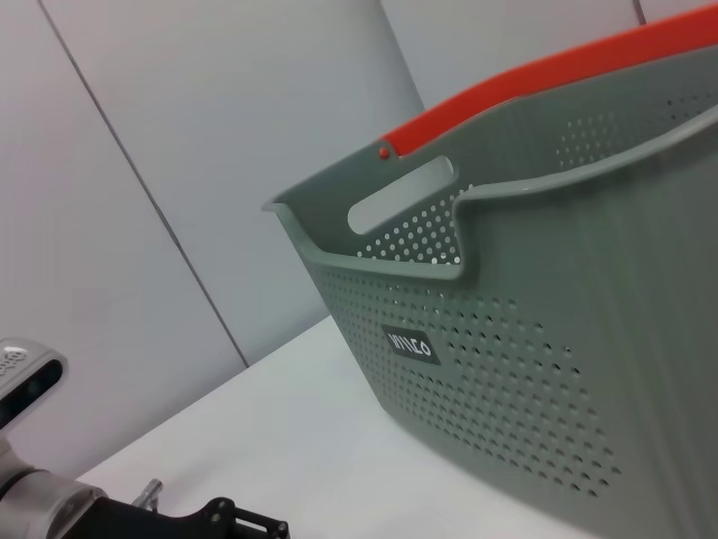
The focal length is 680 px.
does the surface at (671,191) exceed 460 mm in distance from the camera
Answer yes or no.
no
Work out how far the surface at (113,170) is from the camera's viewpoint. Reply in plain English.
732 mm from the camera.
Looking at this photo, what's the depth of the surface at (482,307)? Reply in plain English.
The camera is 298 mm from the surface at (482,307).
